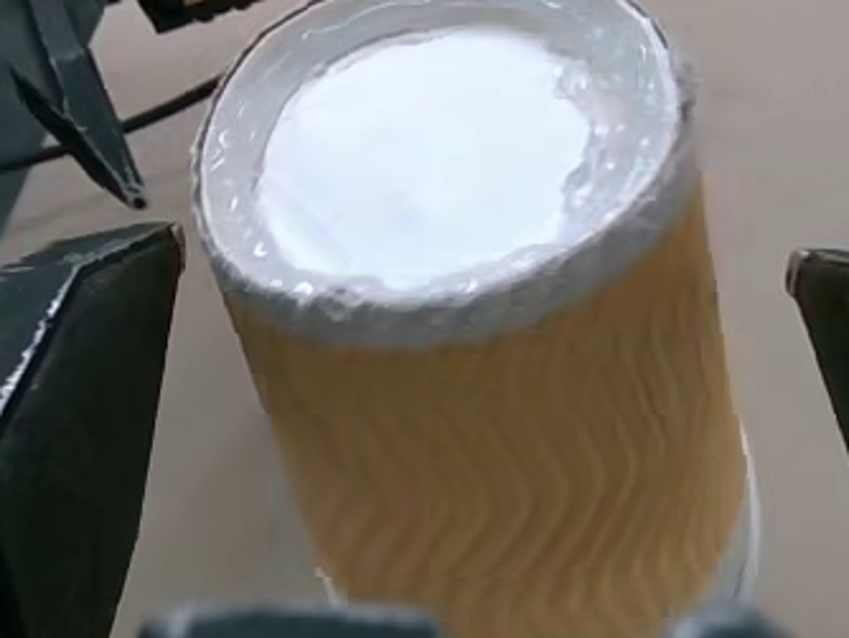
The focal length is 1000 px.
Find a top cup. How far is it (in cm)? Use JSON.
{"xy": [466, 326], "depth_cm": 10.0}
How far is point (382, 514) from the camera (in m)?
0.121
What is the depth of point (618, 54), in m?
0.124
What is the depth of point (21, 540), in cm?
6.2
